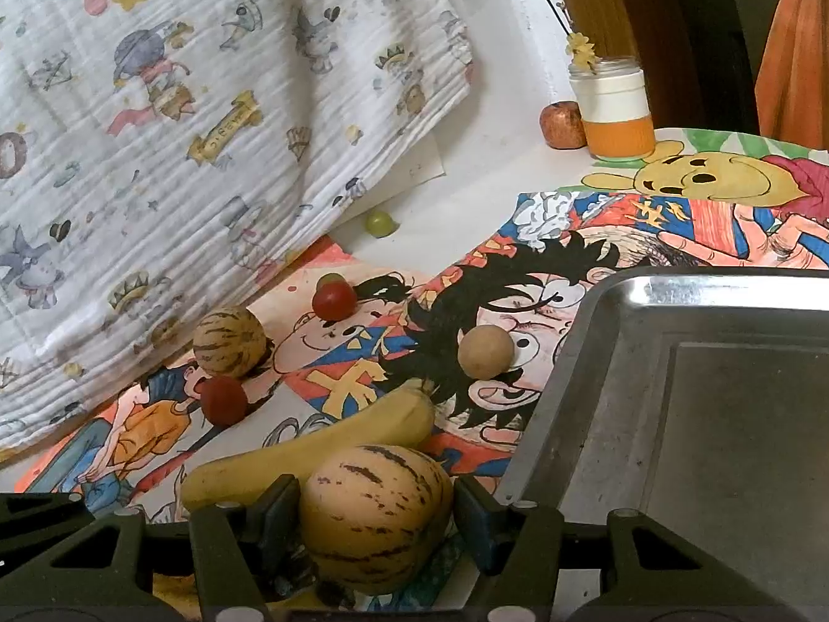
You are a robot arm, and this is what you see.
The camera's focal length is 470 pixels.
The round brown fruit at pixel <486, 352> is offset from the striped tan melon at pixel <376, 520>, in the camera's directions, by 0.05 metres to the right, 0.05 metres up and 0.10 metres forward.
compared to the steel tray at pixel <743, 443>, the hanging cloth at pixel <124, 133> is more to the left in this shot.
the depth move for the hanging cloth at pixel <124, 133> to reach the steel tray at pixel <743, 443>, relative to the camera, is closer
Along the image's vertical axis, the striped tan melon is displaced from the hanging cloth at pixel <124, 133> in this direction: down.
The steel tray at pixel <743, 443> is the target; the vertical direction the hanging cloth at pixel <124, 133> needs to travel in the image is down.
